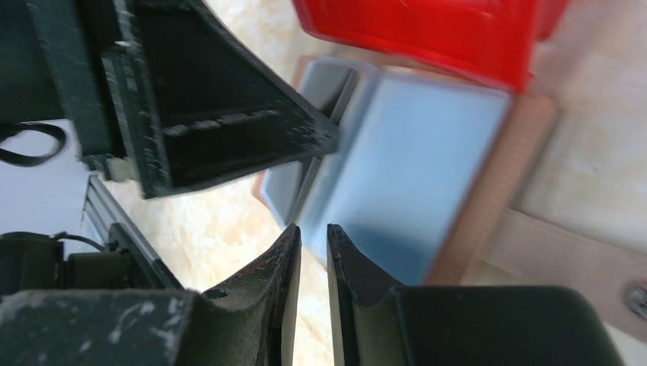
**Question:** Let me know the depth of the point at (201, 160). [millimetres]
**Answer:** 127 millimetres.

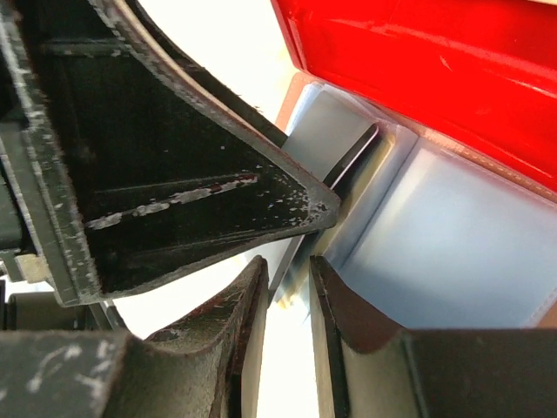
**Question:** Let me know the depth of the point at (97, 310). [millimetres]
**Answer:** 373 millimetres.

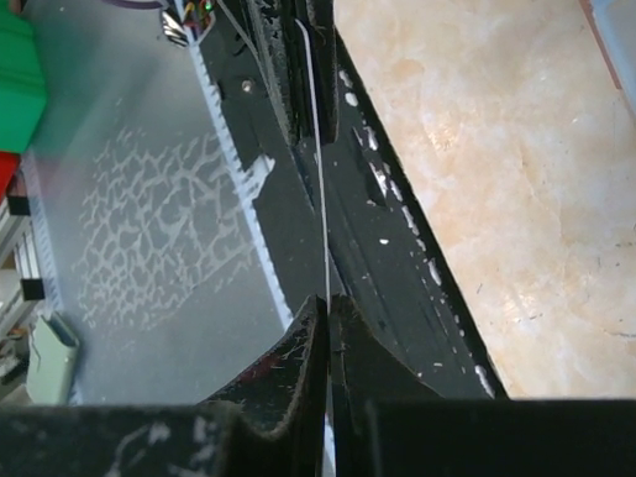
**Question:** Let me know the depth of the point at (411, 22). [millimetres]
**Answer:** 311 millimetres.

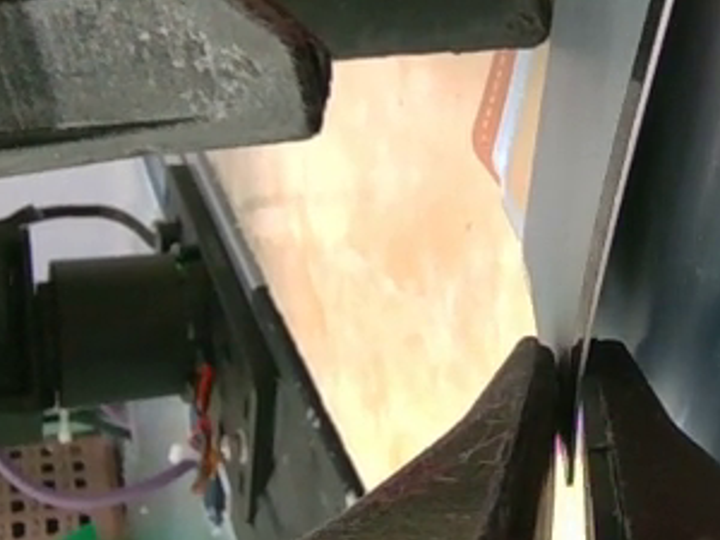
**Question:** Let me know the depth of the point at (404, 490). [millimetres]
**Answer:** 93 millimetres.

